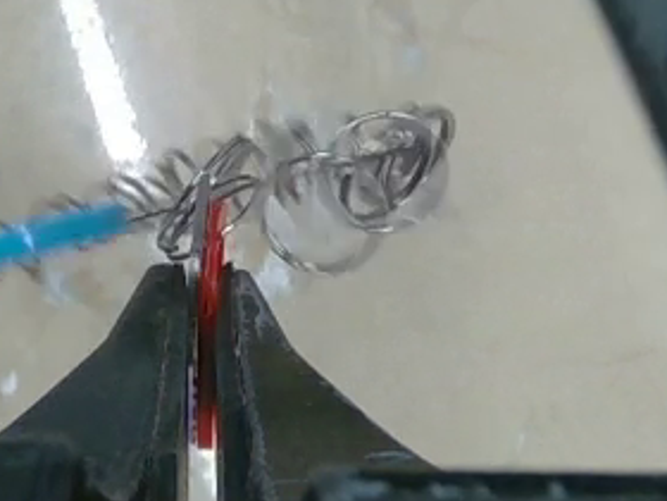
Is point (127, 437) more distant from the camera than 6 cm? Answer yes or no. yes
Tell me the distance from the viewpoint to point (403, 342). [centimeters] 46 cm
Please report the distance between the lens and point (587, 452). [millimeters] 468 mm
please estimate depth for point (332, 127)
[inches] 18 in
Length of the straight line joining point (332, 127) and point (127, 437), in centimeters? 40 cm
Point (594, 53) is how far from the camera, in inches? 20 in
